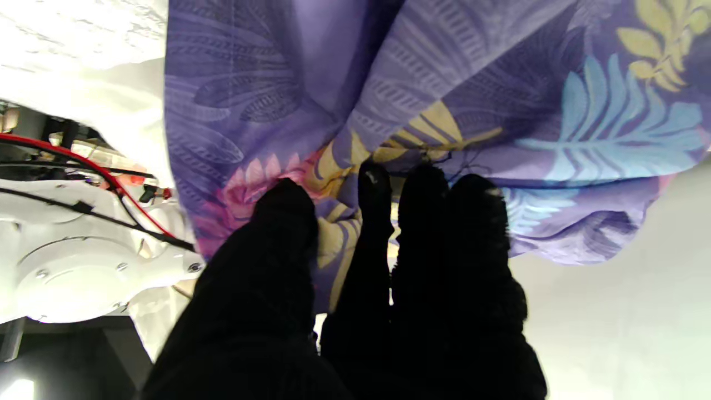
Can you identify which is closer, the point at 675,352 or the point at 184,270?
the point at 184,270

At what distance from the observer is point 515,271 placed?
17.71 inches

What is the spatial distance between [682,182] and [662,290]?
0.433ft

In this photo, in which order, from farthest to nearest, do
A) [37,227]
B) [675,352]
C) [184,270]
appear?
[675,352] > [184,270] > [37,227]

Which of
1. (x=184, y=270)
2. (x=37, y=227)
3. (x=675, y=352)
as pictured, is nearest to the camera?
(x=37, y=227)

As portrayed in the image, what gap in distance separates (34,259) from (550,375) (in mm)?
557

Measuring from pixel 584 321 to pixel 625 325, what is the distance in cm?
4.1

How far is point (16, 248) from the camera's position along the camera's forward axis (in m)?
0.202

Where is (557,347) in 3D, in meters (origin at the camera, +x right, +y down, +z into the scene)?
(0.276, 0.178, 0.398)

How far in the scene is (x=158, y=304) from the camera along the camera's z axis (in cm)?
183.4

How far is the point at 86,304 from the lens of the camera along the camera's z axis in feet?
0.774

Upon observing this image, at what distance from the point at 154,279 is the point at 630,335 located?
52.4cm

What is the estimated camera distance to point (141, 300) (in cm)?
206.1

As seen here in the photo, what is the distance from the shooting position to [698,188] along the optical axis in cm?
34.4

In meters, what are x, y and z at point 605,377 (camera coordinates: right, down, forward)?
(0.318, 0.204, 0.370)

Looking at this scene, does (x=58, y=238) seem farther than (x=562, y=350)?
No

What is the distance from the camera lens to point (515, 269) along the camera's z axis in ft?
1.479

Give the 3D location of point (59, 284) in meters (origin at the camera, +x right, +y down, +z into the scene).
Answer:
(-0.209, 0.052, 0.216)

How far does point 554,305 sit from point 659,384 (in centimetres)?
12.7

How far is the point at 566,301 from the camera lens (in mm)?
399

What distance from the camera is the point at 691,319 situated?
327 mm

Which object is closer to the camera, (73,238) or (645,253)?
(73,238)

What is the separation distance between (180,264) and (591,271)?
48.4 cm
